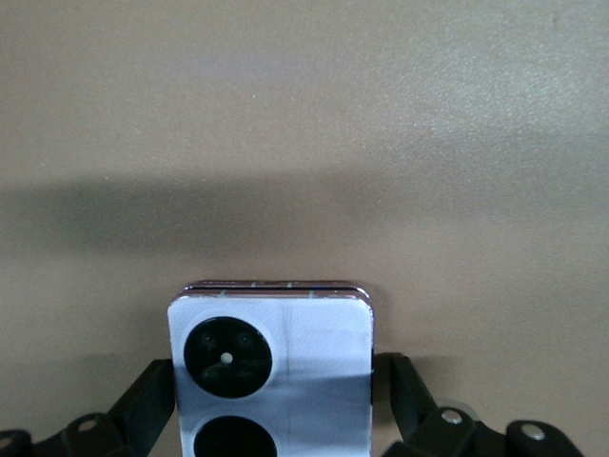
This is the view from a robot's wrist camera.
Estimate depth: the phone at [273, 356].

129 mm

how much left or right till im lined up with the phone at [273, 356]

1 mm to the left

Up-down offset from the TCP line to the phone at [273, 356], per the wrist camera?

19 mm up

